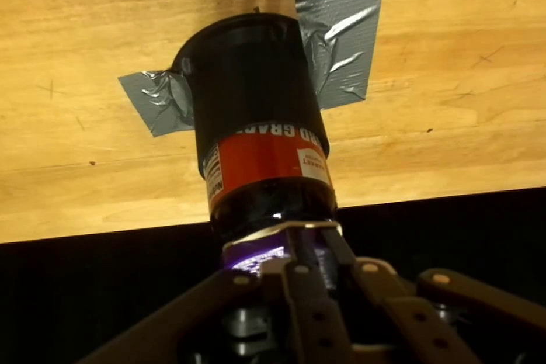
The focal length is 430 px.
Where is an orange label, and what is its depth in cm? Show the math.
Position in the image: (268, 159)
Opposite edges: (204, 172), (323, 152)
Size in pixels = sqrt((323 - 204)^2 + (172 - 152)^2) = 121 px
True size ≈ 6.5 cm
Distance = focal length * true size / size in pixels = 430 * 6.5 / 121 = 23.1 cm
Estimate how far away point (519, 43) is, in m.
0.290
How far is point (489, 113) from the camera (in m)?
0.367
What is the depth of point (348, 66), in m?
0.290
